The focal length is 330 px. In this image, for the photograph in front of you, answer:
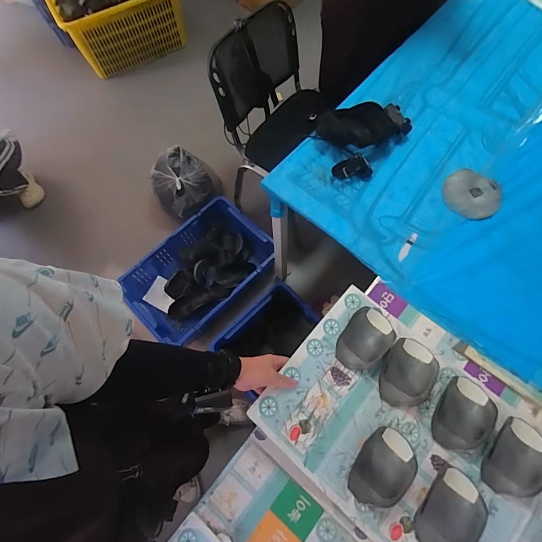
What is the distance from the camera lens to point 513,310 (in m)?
0.802

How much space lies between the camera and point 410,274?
83.2 centimetres

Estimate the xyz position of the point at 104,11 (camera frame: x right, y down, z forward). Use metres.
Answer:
(-1.023, -1.591, 2.024)

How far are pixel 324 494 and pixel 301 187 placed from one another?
74.9 centimetres

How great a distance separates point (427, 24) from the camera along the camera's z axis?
48.97 inches

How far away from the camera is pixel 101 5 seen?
2.041 metres

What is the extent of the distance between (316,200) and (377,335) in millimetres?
407

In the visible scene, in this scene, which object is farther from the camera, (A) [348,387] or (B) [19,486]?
(A) [348,387]

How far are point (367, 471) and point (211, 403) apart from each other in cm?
35.7

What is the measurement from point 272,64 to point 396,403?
137.3 centimetres

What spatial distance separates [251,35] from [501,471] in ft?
5.083

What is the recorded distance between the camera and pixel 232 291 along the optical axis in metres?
1.535

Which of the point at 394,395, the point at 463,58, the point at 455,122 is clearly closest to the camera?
the point at 394,395

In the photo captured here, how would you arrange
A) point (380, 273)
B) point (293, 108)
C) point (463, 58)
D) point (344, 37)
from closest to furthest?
point (380, 273) → point (463, 58) → point (344, 37) → point (293, 108)

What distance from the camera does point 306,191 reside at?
94.9 cm

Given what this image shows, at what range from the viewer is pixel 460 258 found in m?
0.848

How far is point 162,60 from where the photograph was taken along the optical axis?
2308mm

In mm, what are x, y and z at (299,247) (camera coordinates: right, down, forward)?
(146, -120, 1685)

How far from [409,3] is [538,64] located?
50.7 centimetres

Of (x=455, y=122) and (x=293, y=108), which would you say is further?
(x=293, y=108)

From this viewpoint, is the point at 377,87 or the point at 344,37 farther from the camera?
the point at 344,37

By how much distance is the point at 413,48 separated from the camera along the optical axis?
1.171 meters

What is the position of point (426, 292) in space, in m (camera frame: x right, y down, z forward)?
(0.381, 0.054, 0.813)
